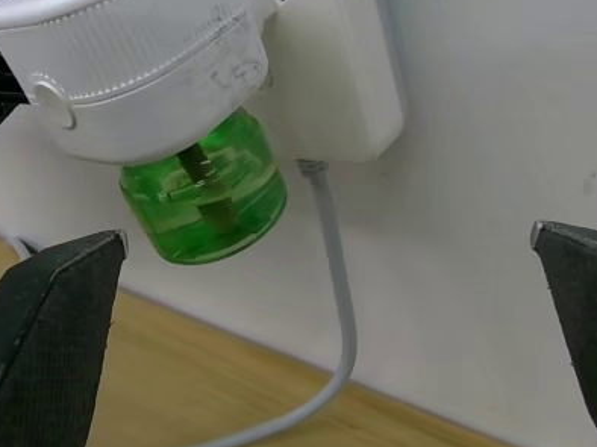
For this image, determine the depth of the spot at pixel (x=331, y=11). Approximately 19.6 cm.
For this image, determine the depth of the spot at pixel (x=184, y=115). Approximately 13.6 cm.
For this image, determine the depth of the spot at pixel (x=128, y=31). Approximately 12.0 cm.
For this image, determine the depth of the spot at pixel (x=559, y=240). Approximately 9.8 cm.
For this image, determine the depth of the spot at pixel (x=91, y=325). Approximately 8.8 cm.
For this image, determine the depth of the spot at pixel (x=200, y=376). Approximately 38.0 cm.
